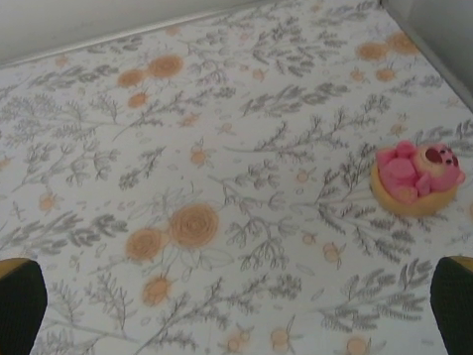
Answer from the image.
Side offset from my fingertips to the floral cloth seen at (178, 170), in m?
left by 0.051 m
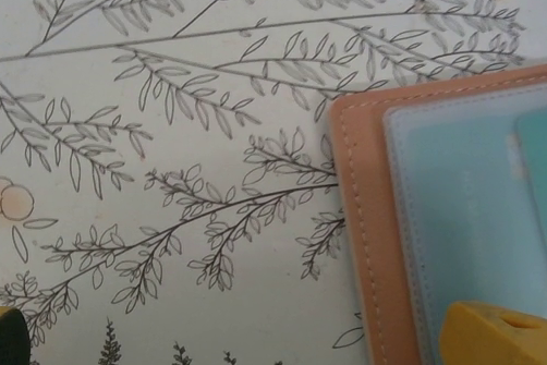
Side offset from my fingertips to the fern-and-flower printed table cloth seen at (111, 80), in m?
left by 0.032 m
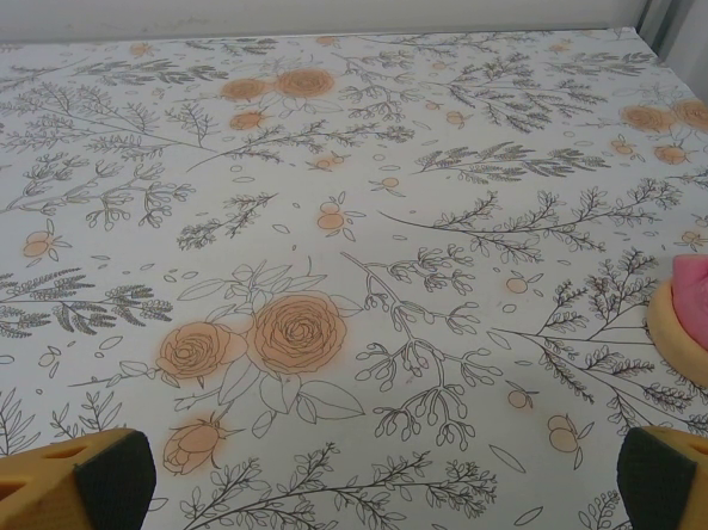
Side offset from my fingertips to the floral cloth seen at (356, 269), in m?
left by 0.013 m
